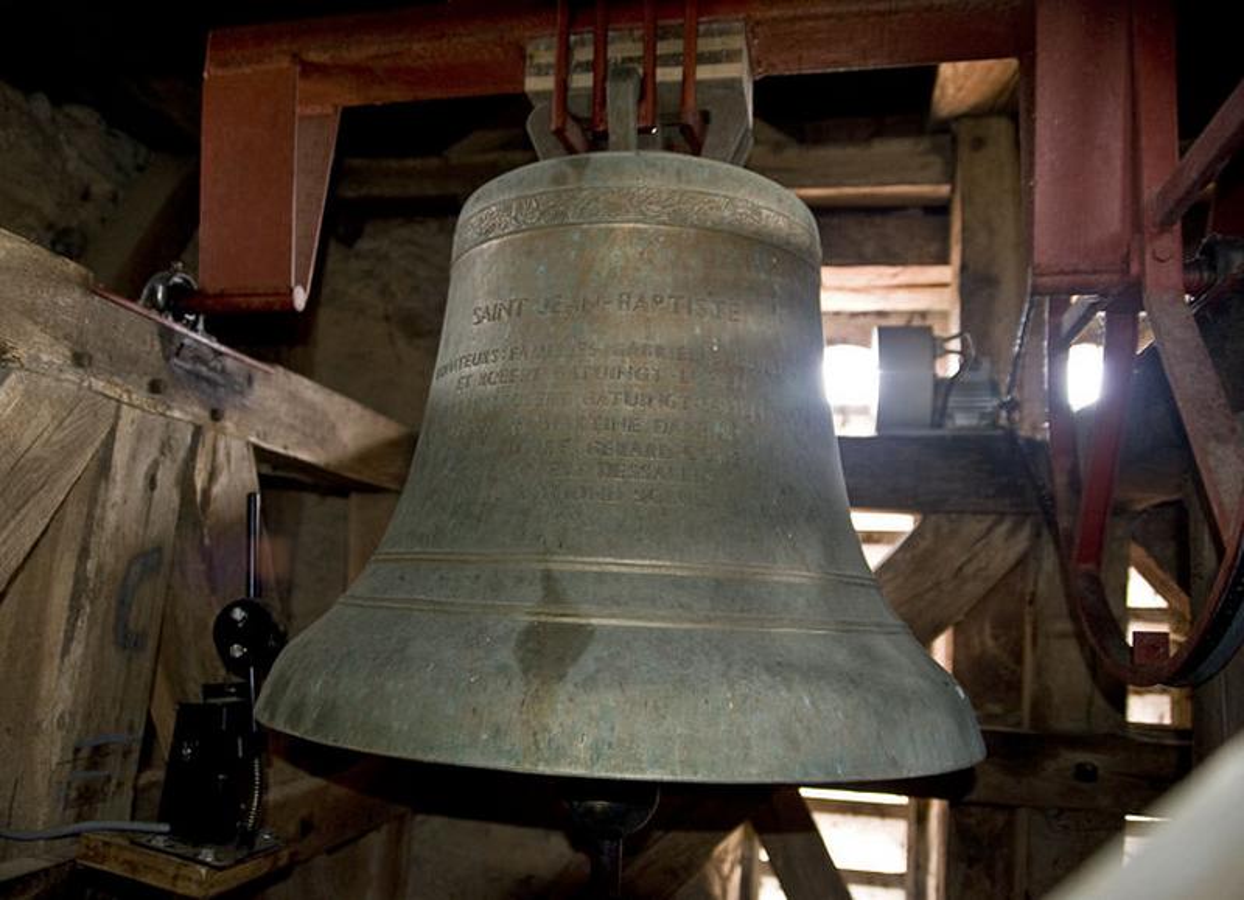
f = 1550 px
Input: From end to end, how long is the red metal bracket at (262, 190)? Use meters. Round it.
Output: about 0.4 m
Input: What's the camera depth reading for the large bronze bell at (625, 513)? Use meters. Round it.
Output: about 1.9 m
Input: Not the length, the width: how wide is the red metal bracket at (262, 190)? Use meters. Round it.
Output: about 0.2 m
Input: how long the bell mouth rim at (611, 728) is? Use meters. Round it.
Output: about 0.8 m
Input: Distance of the red metal bracket at (262, 190) from the lens? Use meters. Round it.
Output: about 2.6 m
Input: What's the depth to the bell mouth rim at (611, 728)? Use meters. Round it.
Output: about 1.7 m
